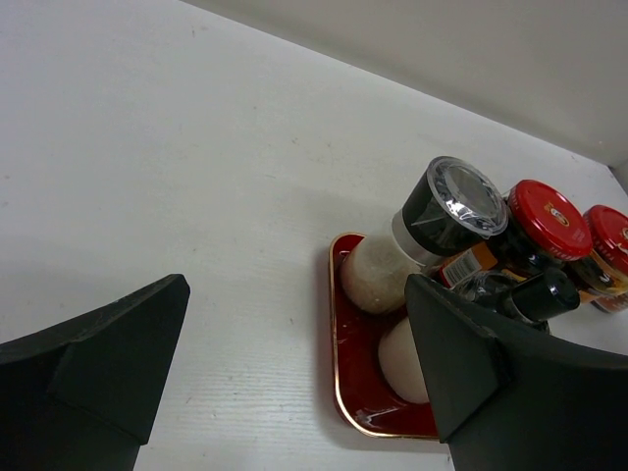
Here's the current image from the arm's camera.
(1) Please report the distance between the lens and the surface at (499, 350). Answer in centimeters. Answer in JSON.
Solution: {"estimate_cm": 7.7}
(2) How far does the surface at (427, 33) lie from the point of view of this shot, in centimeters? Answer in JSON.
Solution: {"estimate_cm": 56.0}
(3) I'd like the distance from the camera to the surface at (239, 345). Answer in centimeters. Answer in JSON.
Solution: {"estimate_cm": 27.1}
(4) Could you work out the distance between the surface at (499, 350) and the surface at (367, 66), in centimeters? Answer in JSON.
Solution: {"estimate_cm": 59.3}
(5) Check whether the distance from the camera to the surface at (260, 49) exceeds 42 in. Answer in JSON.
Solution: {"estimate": false}
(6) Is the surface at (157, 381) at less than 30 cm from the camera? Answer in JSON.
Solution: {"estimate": true}
